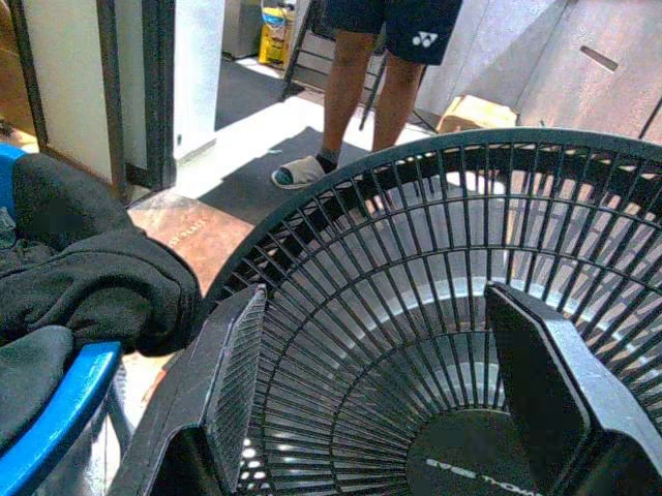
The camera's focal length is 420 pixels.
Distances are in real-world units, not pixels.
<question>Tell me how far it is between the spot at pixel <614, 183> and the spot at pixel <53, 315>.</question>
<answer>~24.3 centimetres</answer>
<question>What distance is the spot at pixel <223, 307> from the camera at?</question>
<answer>Approximately 9.5 centimetres.</answer>
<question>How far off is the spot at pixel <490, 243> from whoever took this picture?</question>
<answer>The spot at pixel <490, 243> sits about 19.1 centimetres away.</answer>
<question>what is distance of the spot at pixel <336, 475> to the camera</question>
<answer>Maybe 20.8 centimetres.</answer>
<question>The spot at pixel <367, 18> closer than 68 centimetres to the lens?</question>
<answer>no</answer>
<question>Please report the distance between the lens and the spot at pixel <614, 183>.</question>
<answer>Roughly 16.2 centimetres.</answer>
